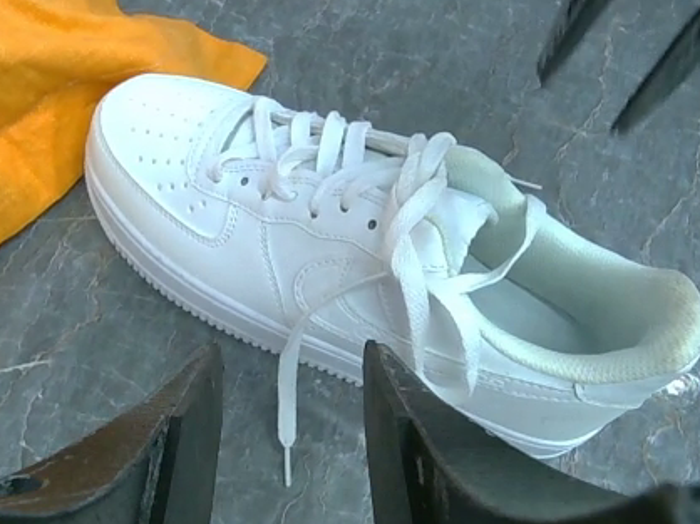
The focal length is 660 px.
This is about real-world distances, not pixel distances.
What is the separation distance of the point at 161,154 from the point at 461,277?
0.15m

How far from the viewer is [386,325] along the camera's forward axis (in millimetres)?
256

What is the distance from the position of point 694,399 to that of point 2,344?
0.34 m

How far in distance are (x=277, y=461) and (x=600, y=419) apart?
13.8cm

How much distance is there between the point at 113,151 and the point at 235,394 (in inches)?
5.01

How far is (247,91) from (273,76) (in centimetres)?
2.0

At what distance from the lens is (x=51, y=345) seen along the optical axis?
301 mm

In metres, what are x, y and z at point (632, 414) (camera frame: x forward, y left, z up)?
(0.336, -0.140, -0.076)

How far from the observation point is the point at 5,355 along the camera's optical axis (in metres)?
0.29

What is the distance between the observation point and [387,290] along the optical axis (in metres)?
0.25

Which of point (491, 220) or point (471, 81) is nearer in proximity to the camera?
point (491, 220)

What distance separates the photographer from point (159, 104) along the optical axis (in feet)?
1.00

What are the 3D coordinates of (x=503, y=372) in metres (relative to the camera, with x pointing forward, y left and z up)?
(0.246, -0.056, -0.041)

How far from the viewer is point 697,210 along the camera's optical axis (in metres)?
0.40

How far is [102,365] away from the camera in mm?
301

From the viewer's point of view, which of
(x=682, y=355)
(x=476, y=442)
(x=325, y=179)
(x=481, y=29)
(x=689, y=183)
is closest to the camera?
(x=476, y=442)

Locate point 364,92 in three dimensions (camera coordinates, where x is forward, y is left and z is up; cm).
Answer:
(40.2, -0.8, 10.2)

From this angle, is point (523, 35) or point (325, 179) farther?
point (523, 35)

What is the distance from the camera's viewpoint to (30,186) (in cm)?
31.9

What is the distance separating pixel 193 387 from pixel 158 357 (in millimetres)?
206

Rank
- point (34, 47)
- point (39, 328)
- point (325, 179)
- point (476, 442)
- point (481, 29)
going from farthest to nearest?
point (481, 29) → point (39, 328) → point (34, 47) → point (325, 179) → point (476, 442)

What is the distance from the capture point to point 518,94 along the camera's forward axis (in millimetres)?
421

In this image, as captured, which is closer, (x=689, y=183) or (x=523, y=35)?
(x=689, y=183)
